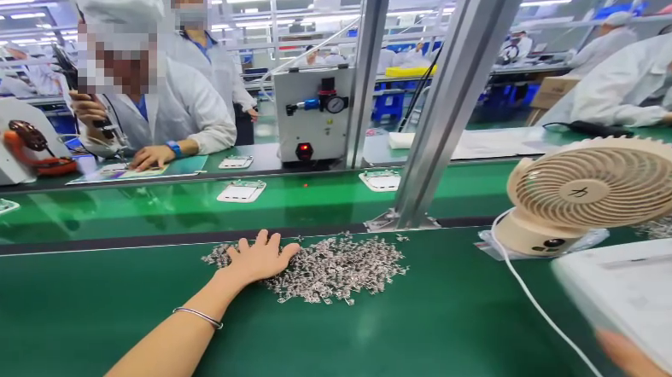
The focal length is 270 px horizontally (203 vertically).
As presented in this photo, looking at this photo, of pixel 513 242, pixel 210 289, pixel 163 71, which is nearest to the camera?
pixel 210 289

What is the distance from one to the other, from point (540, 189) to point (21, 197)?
1.24 m

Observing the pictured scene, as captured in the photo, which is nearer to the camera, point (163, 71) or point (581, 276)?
point (581, 276)

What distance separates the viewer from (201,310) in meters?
0.23

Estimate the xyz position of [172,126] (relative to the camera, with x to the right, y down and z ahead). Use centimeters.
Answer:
(-58.7, -30.0, 97.2)

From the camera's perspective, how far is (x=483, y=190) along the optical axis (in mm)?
867

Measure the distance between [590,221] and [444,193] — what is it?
454 millimetres

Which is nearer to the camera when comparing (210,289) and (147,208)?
(210,289)

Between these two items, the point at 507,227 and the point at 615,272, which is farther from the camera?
the point at 507,227

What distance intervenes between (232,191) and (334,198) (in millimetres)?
330

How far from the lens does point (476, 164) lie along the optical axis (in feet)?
2.83

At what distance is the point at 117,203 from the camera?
877 mm

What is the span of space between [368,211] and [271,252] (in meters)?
0.56

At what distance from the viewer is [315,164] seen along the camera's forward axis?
2.661 feet

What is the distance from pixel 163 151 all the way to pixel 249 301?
779mm

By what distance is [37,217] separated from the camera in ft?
2.31

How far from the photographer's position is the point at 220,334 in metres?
0.26

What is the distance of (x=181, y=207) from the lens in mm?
1114

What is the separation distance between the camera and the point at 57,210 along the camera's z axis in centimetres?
76.2

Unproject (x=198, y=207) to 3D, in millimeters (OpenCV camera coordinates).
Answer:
(-622, 103, 1154)

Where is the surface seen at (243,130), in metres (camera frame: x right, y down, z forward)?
(-0.931, -0.757, 2.818)

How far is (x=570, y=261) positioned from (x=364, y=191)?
0.59m

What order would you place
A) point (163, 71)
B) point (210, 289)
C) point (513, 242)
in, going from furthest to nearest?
point (163, 71) > point (513, 242) > point (210, 289)
